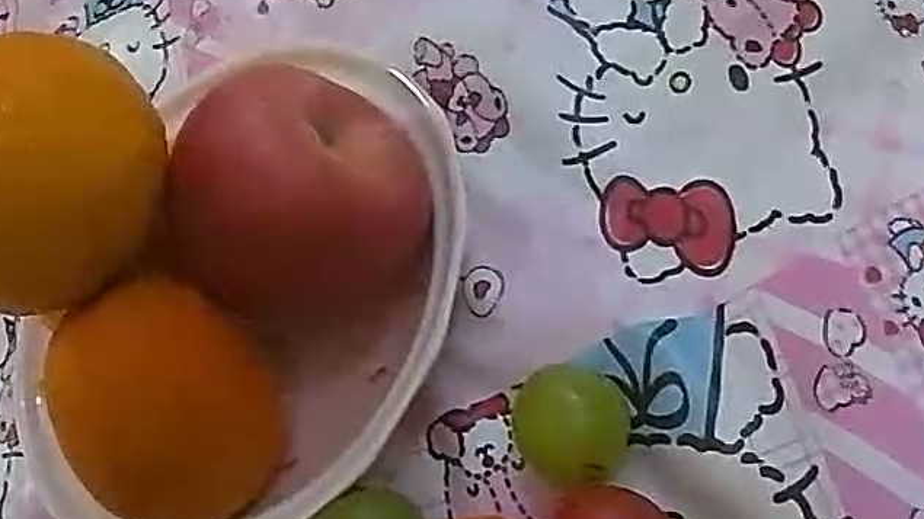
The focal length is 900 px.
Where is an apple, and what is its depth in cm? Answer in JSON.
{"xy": [301, 202], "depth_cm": 24.5}
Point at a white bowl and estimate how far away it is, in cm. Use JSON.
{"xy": [444, 260], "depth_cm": 26.6}
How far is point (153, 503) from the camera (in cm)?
25.8
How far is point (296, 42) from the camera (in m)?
0.35
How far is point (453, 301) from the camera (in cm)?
25.5
